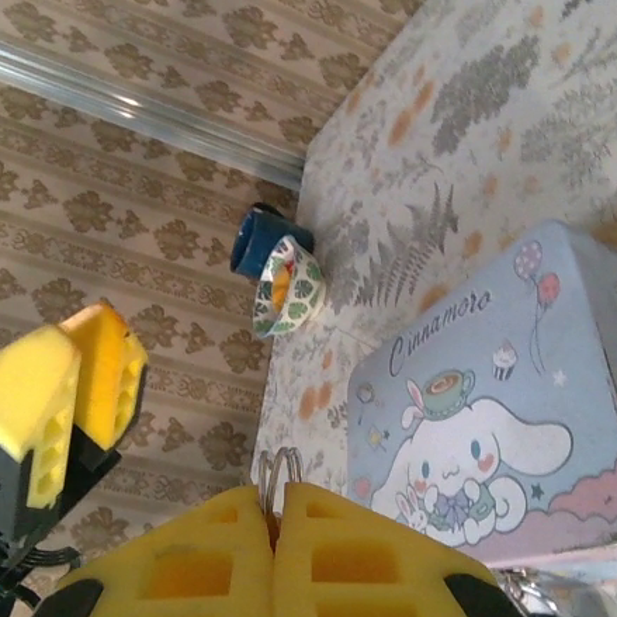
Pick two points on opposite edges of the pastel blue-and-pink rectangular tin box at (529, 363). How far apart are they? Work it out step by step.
True size ~ 13.1 cm
Edge pixels: (529, 234), (529, 567)
Size in the image = 567 - 234 = 333 px
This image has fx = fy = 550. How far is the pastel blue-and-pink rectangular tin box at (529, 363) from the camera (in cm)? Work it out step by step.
Distance = focal length * true size / size in the image = 550 * 13.1 / 333 = 21.6 cm
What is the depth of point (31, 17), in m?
0.73
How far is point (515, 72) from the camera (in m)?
0.41
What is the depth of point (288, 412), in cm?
63.3
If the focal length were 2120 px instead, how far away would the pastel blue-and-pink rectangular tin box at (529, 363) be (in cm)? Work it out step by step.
Distance = focal length * true size / size in the image = 2120 * 13.1 / 333 = 83.4 cm
